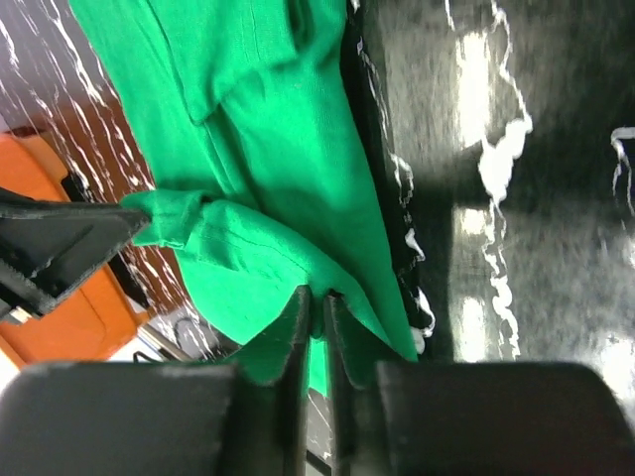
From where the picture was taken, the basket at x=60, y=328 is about 51.4 centimeters away.
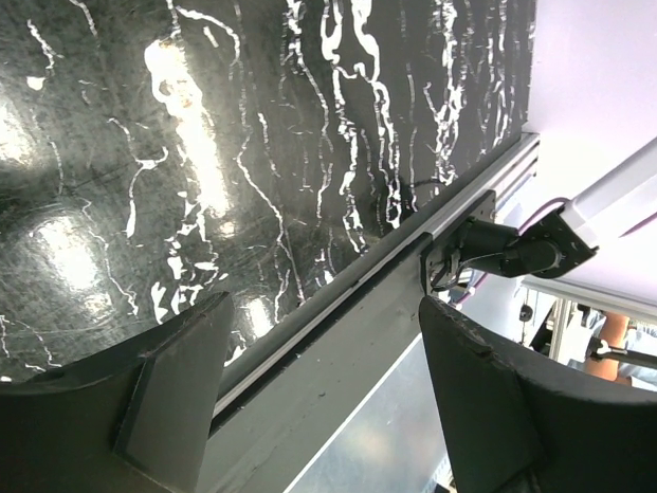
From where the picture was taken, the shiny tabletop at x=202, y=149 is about 23.6 centimeters away.
